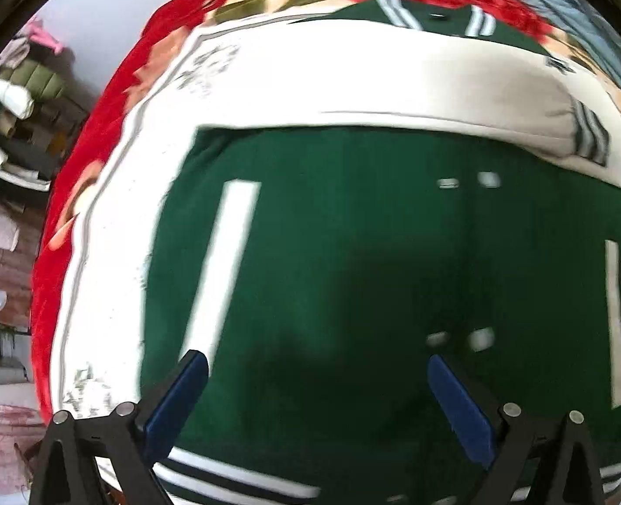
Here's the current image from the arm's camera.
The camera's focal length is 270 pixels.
Give me the depth of the spot seen at x=108, y=260. Use cm.
Answer:
23.1 cm
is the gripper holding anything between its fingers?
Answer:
no, there's nothing gripped between the fingers.
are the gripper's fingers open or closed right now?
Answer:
the gripper is open, with its fingers spread wide apart.
what's the real distance the spot seen at x=108, y=260 to the green varsity jacket seen at x=358, y=260
Use cm.
Answer:
26.0 cm
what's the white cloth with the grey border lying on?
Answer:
it's lying on a red fabric with a floral-looking pattern.
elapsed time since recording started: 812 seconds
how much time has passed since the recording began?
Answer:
812 seconds have passed since the recording began.
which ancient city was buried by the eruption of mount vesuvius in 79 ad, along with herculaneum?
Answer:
pompeii
